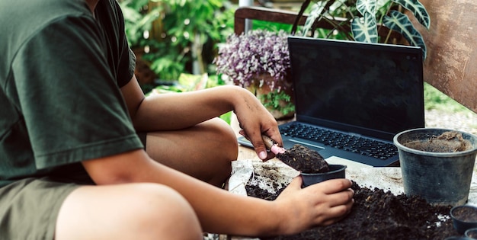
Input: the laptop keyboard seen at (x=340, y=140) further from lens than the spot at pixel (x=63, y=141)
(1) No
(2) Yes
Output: 2
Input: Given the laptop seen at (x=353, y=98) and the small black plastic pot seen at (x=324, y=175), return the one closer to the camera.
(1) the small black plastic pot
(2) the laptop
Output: 1
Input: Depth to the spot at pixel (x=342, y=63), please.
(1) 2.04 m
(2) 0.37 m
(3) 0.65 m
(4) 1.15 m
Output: 1
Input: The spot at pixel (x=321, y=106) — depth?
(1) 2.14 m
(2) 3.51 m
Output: 1
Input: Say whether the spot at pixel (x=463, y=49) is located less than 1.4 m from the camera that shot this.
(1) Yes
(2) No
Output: 2
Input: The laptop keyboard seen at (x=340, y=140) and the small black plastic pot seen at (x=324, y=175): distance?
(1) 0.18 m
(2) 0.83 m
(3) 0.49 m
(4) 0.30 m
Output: 3
